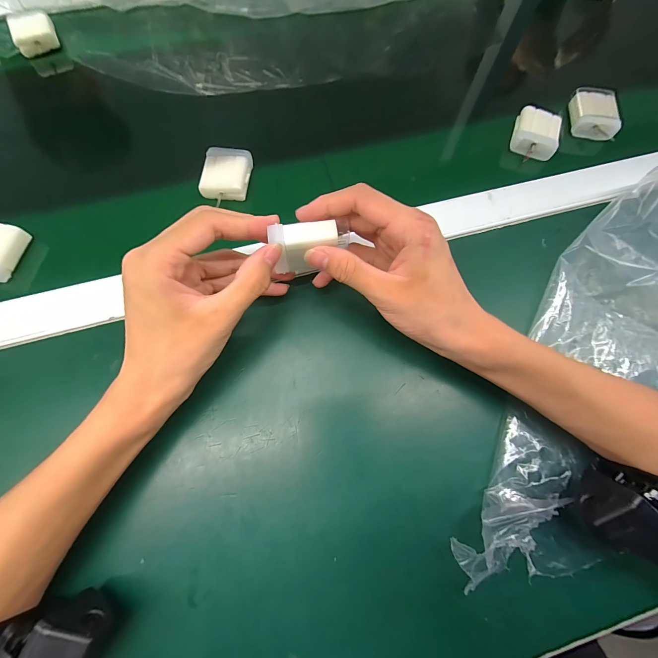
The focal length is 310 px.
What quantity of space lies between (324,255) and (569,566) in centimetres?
26.9

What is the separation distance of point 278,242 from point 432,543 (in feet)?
0.757

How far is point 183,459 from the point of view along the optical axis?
0.739 feet

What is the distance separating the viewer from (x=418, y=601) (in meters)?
0.202

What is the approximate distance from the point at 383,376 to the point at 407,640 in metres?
0.169

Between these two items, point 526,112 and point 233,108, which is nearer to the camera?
point 526,112

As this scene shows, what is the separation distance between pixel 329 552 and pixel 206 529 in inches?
3.40

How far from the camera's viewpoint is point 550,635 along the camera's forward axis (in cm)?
19.8

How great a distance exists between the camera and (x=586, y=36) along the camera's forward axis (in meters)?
0.760

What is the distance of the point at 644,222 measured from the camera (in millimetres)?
283

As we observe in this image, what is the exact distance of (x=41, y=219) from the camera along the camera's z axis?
0.286 m

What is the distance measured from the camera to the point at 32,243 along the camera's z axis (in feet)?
0.929

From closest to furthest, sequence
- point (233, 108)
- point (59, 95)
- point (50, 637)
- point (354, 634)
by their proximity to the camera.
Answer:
point (50, 637) < point (354, 634) < point (59, 95) < point (233, 108)

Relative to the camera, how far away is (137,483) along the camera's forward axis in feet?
0.720

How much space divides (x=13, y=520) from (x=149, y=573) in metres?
0.087

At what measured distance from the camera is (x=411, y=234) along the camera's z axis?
187 millimetres

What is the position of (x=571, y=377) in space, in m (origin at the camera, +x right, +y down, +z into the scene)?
(0.153, 0.031, 0.194)

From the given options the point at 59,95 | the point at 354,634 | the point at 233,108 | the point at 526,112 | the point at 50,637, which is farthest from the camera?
the point at 233,108

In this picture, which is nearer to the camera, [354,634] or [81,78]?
[354,634]

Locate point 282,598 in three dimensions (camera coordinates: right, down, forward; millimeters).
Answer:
(-31, 176, 201)

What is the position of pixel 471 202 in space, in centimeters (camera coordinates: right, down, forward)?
(13.8, -12.2, 29.7)

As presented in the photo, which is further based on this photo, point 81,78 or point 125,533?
point 81,78

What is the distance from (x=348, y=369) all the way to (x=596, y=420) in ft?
0.544
